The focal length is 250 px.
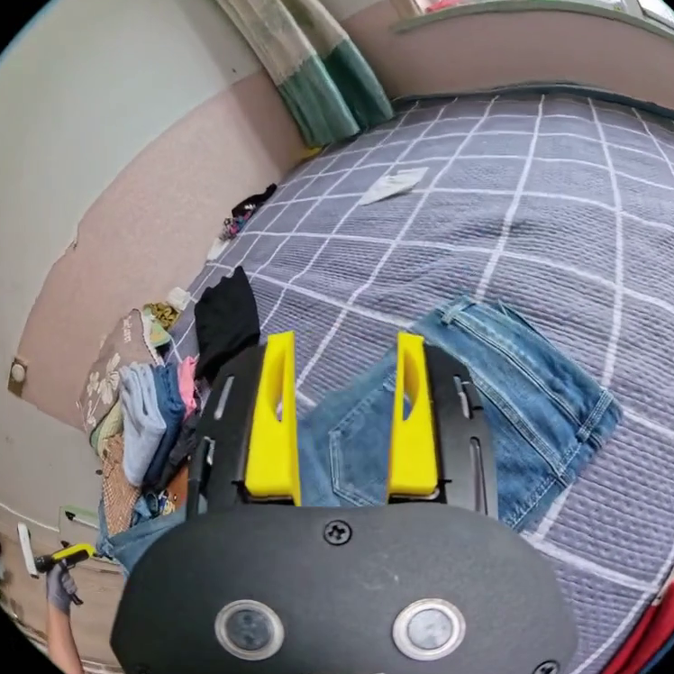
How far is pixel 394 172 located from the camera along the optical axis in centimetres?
59.9

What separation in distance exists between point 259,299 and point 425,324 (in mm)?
422

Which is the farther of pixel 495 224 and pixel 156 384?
pixel 156 384

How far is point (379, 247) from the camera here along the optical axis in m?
0.464

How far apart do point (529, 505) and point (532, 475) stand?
0.098ft

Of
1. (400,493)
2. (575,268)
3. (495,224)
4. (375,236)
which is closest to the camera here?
(400,493)

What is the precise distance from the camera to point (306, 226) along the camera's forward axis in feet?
2.215

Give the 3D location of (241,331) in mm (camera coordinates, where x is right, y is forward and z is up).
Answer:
(-199, 511, 13)

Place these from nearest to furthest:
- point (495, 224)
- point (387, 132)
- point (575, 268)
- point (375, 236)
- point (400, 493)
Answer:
point (400, 493) < point (575, 268) < point (495, 224) < point (375, 236) < point (387, 132)

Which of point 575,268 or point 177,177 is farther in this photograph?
point 177,177

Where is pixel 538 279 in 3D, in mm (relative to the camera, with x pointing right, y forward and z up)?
(268, 269, 79)

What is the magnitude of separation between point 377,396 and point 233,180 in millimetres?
1214

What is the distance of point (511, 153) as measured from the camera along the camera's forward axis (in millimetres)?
411

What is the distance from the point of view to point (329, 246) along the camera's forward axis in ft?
1.830

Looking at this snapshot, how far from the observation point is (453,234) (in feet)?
1.248

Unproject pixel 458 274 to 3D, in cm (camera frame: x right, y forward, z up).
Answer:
(17.6, 33.8, 9.2)

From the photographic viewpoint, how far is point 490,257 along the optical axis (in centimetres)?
32.5

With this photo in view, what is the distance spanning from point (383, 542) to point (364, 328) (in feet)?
1.150

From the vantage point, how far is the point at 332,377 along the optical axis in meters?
0.373

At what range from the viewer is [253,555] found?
0.134 ft

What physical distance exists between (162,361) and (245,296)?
0.370 metres

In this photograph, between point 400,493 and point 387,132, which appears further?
point 387,132

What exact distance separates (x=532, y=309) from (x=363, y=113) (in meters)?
1.165
